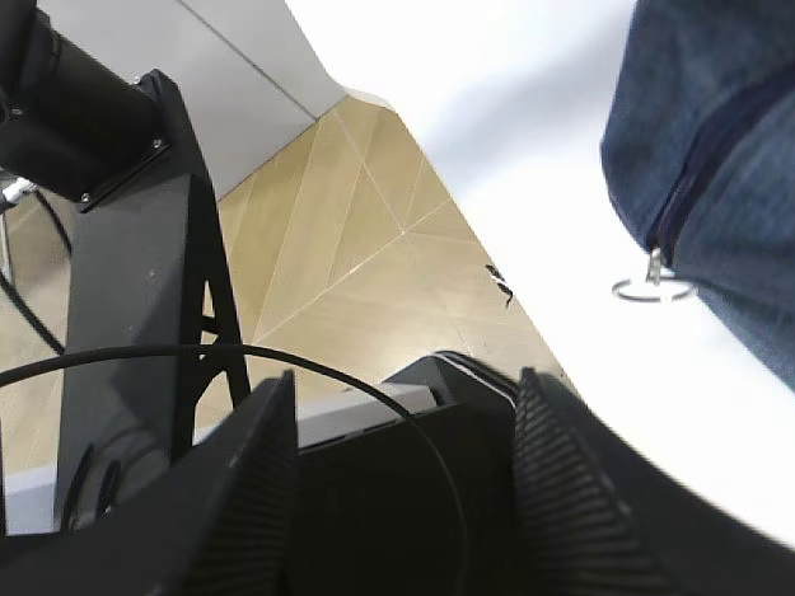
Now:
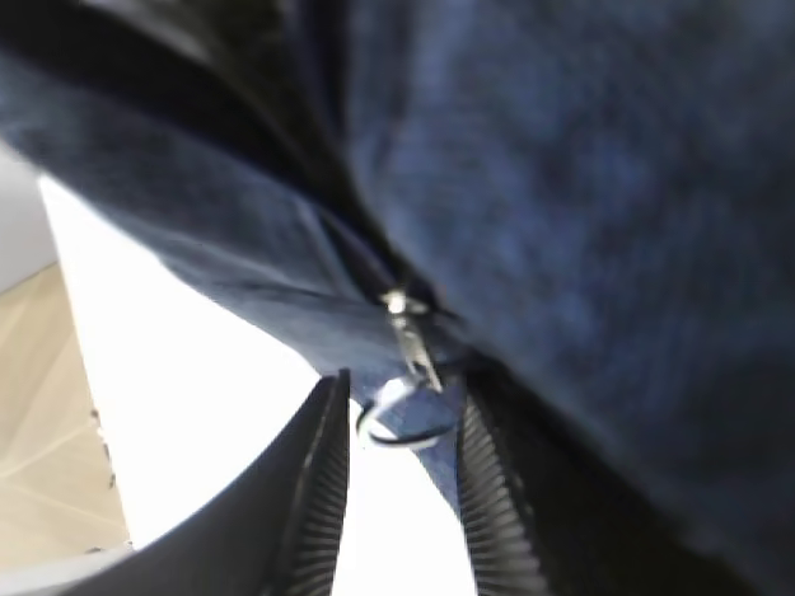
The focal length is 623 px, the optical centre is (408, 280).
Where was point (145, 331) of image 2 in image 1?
[515, 214]
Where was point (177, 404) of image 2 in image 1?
[548, 260]
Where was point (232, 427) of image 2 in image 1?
[590, 273]
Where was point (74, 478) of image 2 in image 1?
[313, 332]
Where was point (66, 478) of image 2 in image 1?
[307, 332]
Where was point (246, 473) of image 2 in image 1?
on the gripper
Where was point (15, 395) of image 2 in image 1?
[257, 268]
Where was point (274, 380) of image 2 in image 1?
[615, 243]
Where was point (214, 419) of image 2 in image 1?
[576, 268]
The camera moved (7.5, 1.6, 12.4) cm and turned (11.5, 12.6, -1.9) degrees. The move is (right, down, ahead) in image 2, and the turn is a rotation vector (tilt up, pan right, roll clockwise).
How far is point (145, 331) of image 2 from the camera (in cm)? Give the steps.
Same point in image 1: (515, 214)
Lens distortion: small
With the camera's turn undone = (515, 214) rotated by (-11.5, -12.6, 1.9) degrees = (377, 341)
Disparity in x = 377 - 145 = 232 px
Pixels from centre = 377 - 408 = -31 px
Depth = (focal length * move right - pixels from centre * move ahead) / disparity = (623 * 7.5 - (-31) * 12.4) / 232 = (4672.5 - (-384.4)) / 232 = 5056.9 / 232 = 21.8 cm
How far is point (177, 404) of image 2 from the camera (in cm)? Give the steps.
Same point in image 1: (548, 260)
Lens distortion: small
With the camera's turn undone = (548, 260) rotated by (-11.5, -12.6, 1.9) degrees = (408, 388)
Disparity in x = 408 - 177 = 231 px
Pixels from centre = 408 - 408 = 0 px
Depth = (focal length * move right - pixels from centre * move ahead) / disparity = (623 * 7.5 - 0 * 12.4) / 231 = (4672.5 - 0) / 231 = 4672.5 / 231 = 20.2 cm
